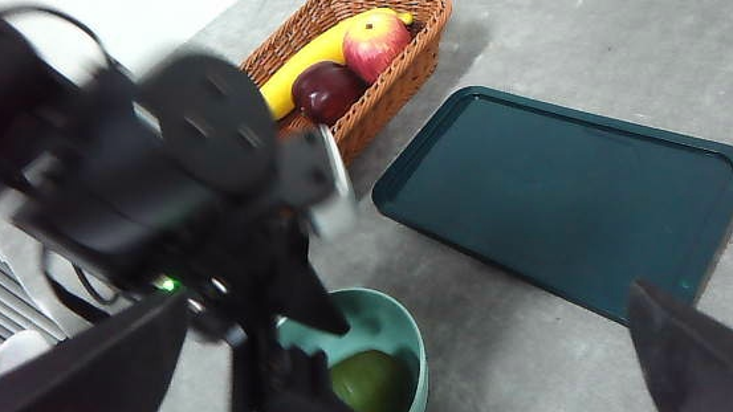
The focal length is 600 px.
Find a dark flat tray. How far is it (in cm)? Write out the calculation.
Position in the image: (567, 191)
Edge pixels: (425, 124), (720, 254)
Apparent size = √((720 − 425)² + (254 − 124)²) = 322 px
Real size ≈ 27.1 cm
Depth = focal length × real size ÷ apparent size = 600 × 27.1 ÷ 322 = 50.5 cm
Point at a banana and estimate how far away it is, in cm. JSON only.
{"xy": [320, 53], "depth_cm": 61.8}
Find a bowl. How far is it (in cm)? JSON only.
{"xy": [404, 339], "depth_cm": 39.3}
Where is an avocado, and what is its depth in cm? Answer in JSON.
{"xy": [371, 386], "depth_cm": 36.3}
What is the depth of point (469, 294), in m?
0.44
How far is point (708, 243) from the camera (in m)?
0.40
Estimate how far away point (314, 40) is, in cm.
63.3
